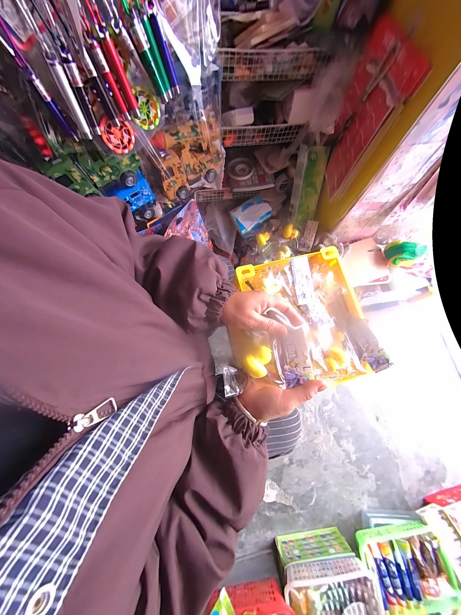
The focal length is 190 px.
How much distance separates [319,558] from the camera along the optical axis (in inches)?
24.15

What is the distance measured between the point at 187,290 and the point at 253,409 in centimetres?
19.6

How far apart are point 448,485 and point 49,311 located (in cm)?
133.2

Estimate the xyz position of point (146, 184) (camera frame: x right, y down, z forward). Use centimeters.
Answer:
(-16.4, -24.0, 37.7)

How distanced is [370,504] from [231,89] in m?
1.38

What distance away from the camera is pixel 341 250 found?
1.945 ft

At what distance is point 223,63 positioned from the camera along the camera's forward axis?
37.0 cm

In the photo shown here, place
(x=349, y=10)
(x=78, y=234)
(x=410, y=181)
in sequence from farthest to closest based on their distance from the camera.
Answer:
(x=349, y=10) → (x=410, y=181) → (x=78, y=234)

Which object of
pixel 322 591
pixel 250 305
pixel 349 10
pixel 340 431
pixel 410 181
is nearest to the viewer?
pixel 250 305

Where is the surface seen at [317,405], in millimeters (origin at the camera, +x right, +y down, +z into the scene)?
(369, 415, 822)

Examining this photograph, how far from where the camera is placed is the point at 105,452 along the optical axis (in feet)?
0.43

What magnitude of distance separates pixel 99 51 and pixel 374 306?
989mm

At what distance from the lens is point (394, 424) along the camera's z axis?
79.9 centimetres

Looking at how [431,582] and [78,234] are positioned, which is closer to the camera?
[78,234]

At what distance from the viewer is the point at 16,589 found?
88 mm

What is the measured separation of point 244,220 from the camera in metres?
0.64

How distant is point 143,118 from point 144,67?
47 millimetres

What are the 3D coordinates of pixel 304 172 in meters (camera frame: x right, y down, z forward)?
(0.208, -0.376, 0.543)

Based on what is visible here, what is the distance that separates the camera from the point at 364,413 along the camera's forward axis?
815 millimetres

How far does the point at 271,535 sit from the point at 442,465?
73.0 centimetres

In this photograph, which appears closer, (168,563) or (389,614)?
(168,563)

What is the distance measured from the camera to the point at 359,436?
798 mm

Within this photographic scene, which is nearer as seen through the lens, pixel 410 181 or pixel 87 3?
pixel 87 3
